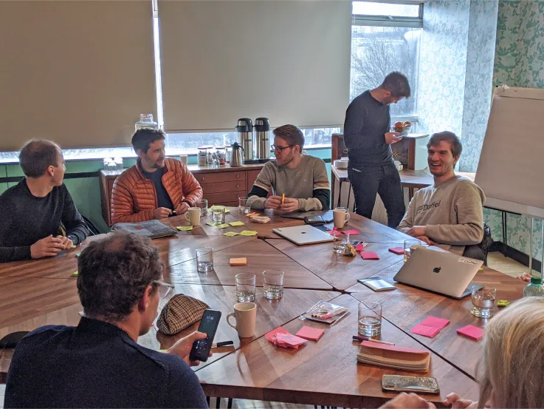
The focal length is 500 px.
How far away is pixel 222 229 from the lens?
2.88 m

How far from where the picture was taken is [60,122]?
4.60 m

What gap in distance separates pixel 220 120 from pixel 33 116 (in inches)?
68.7

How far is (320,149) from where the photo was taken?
5.62 m

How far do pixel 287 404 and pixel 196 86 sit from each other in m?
3.37

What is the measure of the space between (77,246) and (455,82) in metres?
4.34

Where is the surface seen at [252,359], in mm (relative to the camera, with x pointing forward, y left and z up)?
(1477, 59, -460)

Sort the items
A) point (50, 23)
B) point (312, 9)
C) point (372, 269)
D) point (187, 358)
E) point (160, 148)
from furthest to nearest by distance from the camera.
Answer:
1. point (312, 9)
2. point (50, 23)
3. point (160, 148)
4. point (372, 269)
5. point (187, 358)

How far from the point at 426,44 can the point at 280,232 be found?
13.1 feet

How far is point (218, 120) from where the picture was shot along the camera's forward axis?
201 inches

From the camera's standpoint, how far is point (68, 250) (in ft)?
8.15

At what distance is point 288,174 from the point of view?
3449 mm

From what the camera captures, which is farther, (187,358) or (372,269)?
(372,269)

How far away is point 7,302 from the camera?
1.89 m

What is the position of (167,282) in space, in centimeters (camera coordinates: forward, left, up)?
(209, 44, -33)

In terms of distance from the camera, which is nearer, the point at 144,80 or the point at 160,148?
the point at 160,148

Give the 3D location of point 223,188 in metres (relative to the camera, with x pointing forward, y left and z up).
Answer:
(4.80, 0.47, 0.16)

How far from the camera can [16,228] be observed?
8.11 feet

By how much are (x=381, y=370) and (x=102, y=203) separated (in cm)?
390

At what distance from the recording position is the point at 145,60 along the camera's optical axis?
478 cm

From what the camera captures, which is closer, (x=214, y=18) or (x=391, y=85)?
(x=391, y=85)

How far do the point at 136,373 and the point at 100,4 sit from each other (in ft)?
14.2

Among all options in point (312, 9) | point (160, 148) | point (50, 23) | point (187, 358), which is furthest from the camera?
point (312, 9)
